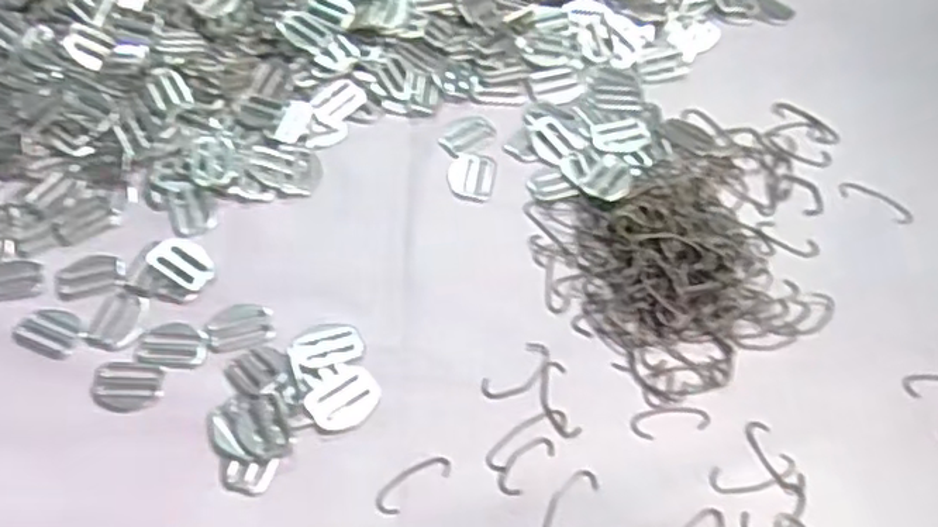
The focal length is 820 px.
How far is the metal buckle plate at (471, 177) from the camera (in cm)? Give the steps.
Edges: (446, 176), (495, 176)
Real size ≈ 2.8 cm
Size in the image = 495 - 446 = 49 px
Depth = focal length × real size / size in the image = 820 × 2.8 / 49 = 46.9 cm
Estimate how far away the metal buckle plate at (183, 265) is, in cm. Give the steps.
Edges: (156, 244), (210, 280)
Real size ≈ 3.5 cm
Size in the image = √((210 - 156)² + (280 - 244)²) = 65 px
Depth = focal length × real size / size in the image = 820 × 3.5 / 65 = 44.2 cm
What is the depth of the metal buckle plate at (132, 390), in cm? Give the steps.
Edges: (90, 387), (162, 387)
Real size ≈ 3.4 cm
Size in the image = 162 - 90 = 72 px
Depth = focal length × real size / size in the image = 820 × 3.4 / 72 = 38.7 cm
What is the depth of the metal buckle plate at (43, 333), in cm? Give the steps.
Edges: (12, 332), (82, 332)
Real size ≈ 3.5 cm
Size in the image = 82 - 12 = 70 px
Depth = focal length × real size / size in the image = 820 × 3.5 / 70 = 41.0 cm
